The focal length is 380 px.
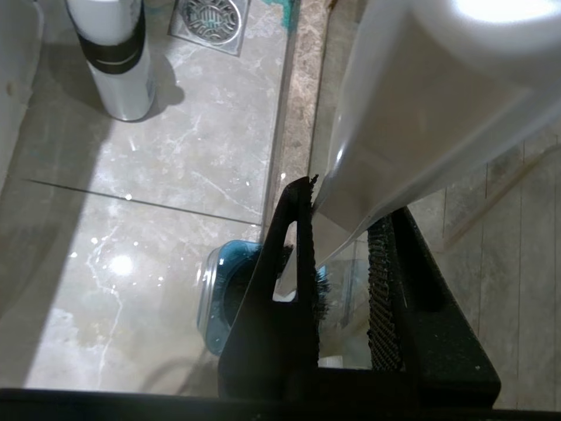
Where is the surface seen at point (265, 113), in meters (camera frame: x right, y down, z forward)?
(-0.022, -0.140, 0.550)

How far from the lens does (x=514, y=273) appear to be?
2.022 feet

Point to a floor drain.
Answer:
(213,14)

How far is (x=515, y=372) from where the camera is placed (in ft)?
1.925

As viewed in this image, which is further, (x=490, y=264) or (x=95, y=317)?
(x=490, y=264)

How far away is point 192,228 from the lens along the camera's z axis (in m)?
0.496

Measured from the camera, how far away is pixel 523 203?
0.642 meters

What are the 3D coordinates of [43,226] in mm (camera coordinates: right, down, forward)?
(-279, 19, 458)

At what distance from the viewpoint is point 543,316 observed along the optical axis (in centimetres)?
61.8

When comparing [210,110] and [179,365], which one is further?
[210,110]

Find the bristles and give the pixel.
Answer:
(323,293)

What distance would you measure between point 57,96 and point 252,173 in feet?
0.850

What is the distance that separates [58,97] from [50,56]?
5.5cm

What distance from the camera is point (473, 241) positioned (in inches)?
23.82

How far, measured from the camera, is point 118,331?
0.459 metres

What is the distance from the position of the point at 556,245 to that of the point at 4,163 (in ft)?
2.776

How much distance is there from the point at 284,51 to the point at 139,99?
9.53 inches

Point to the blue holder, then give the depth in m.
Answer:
[213, 304], 0.327 m

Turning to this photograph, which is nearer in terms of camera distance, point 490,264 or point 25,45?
point 25,45

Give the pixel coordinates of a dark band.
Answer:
[114, 58]

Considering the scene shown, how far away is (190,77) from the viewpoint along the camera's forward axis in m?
0.535
